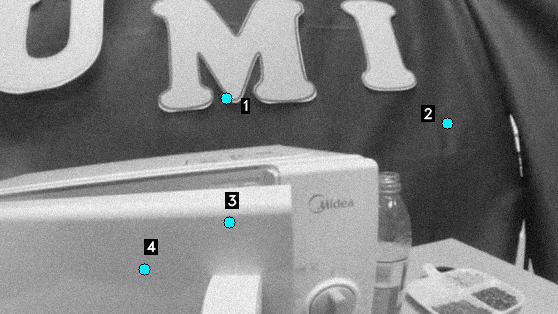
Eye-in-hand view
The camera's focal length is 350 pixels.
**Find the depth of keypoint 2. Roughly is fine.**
869 mm

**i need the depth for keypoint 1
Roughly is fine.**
707 mm

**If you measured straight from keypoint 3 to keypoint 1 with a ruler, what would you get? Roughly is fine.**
616 mm

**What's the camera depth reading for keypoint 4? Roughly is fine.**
120 mm

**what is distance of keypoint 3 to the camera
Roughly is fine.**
122 mm

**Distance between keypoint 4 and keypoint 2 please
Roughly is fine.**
929 mm

